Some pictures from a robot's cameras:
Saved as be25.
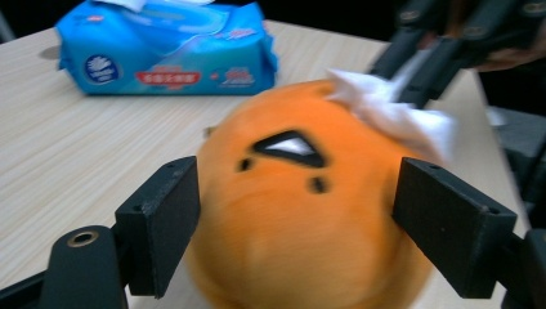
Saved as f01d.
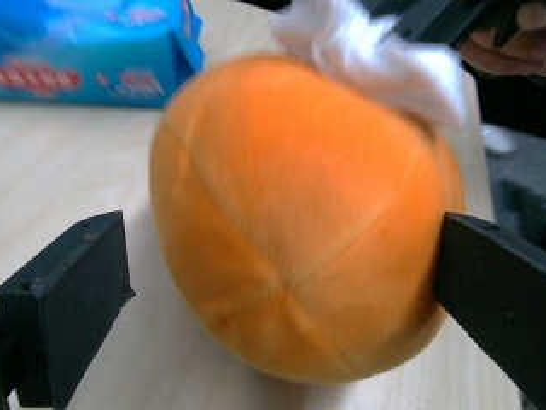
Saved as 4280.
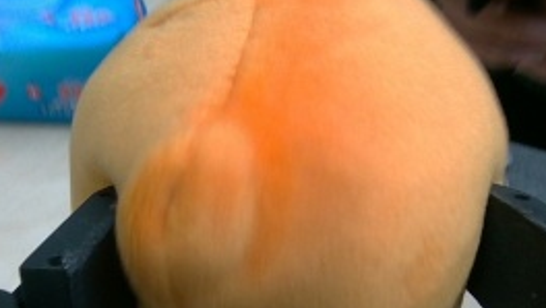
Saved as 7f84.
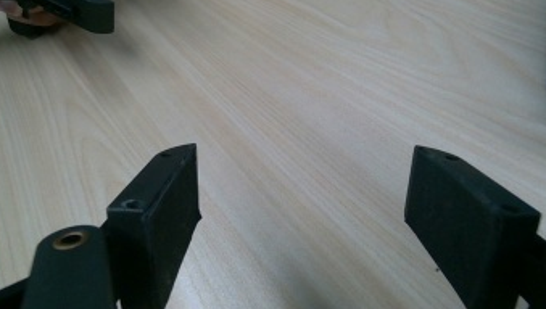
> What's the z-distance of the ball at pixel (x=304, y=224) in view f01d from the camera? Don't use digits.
nine centimetres
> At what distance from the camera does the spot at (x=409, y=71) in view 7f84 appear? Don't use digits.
eighteen centimetres
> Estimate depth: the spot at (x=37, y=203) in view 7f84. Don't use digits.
nineteen centimetres
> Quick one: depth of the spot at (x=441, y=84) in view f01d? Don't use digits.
ten centimetres
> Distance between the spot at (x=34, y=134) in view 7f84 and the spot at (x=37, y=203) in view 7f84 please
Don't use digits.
six centimetres
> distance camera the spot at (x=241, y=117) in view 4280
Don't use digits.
seven centimetres
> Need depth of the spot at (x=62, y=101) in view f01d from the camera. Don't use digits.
twenty-five centimetres
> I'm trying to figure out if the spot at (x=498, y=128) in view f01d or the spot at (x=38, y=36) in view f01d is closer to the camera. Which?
the spot at (x=38, y=36) in view f01d
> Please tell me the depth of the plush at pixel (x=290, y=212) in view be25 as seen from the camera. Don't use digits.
nine centimetres
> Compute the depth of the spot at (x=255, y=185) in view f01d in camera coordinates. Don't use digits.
nine centimetres
